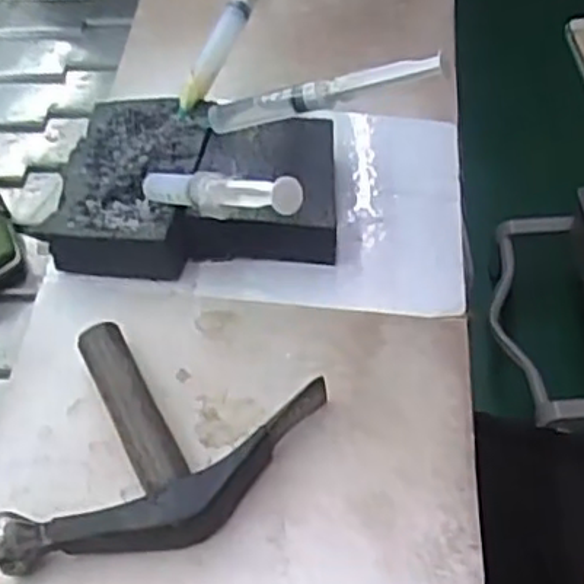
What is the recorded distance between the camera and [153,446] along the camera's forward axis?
0.418m

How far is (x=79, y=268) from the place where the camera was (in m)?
0.511

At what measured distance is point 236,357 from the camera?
0.472 meters

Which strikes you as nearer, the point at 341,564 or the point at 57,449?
the point at 341,564

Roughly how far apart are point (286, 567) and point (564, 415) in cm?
83.8

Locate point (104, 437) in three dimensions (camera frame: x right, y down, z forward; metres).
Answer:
(-0.097, 0.076, 0.447)

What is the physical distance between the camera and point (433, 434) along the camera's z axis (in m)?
0.434

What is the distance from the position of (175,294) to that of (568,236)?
3.407ft

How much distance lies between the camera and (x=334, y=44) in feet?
2.109

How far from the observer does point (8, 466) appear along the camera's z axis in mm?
441

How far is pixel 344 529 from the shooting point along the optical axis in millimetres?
405

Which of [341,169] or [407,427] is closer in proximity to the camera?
[407,427]

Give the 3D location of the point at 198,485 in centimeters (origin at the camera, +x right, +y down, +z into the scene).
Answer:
(-4.3, 9.0, 39.6)

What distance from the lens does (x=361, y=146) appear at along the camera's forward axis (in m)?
0.573

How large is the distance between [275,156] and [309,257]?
0.069 m

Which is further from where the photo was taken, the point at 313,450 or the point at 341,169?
the point at 341,169

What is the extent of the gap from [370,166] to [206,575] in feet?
0.919

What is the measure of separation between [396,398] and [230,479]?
0.104 metres

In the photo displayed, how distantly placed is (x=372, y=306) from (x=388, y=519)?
13.2 cm

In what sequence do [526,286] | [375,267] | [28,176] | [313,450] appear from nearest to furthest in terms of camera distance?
[313,450]
[375,267]
[28,176]
[526,286]

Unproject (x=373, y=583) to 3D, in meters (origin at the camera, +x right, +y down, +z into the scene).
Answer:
(0.037, 0.133, 0.384)

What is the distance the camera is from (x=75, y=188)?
0.522 meters

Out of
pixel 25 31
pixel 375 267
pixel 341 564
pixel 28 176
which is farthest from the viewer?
pixel 25 31
